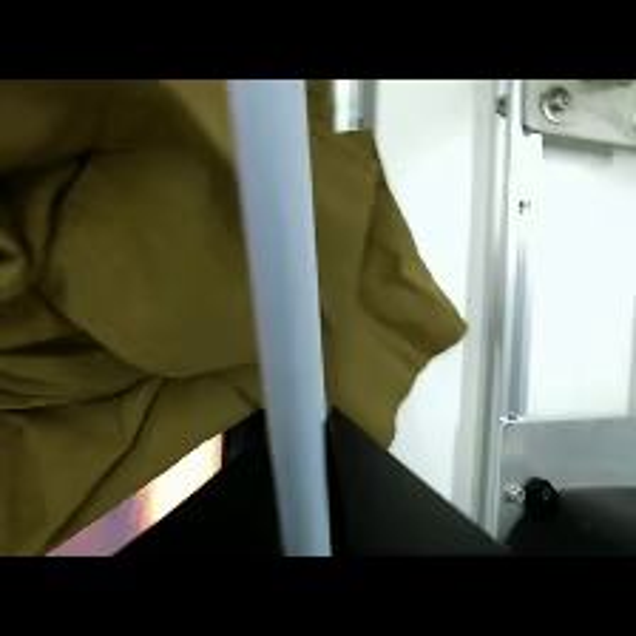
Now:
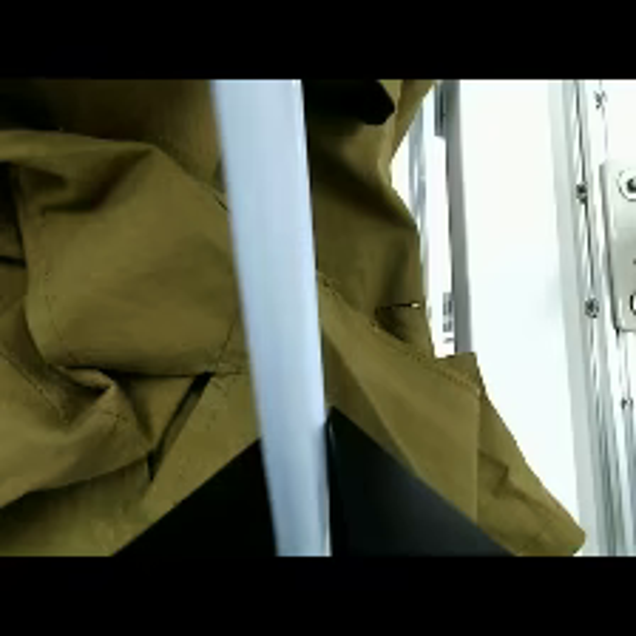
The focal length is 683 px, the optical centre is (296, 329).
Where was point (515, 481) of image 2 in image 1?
[407, 272]
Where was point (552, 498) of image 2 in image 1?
[440, 291]
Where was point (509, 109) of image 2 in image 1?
out of view
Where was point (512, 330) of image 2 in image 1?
[420, 123]
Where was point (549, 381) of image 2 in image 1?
[452, 179]
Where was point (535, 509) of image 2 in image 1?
[422, 299]
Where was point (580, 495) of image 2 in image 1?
[469, 292]
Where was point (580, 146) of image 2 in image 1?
out of view
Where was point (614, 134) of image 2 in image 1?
out of view
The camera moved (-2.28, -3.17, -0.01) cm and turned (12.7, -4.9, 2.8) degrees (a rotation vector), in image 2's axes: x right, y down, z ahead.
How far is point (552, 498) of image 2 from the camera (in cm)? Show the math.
Match in image 1: (440, 291)
Lens distortion: small
Without the rotation = (440, 291) rotated by (-12.7, 4.9, -2.8) degrees = (506, 436)
Parallax in y = 436 − 498 = -62 px
Pixels from centre = 436 − 329 = 107 px
Depth = (focal length × move down − pixels from centre × move ahead) ÷ parallax = (683 × (-3.17) − 107 × (-0.01)) ÷ (-62) = (-2165.11 − (-1.07)) ÷ (-62) = -2164.04 ÷ (-62) = 34.9 cm
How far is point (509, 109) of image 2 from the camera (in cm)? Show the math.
Match in image 1: out of view, so can't triangulate
Depth by eye ≈ 38.4 cm
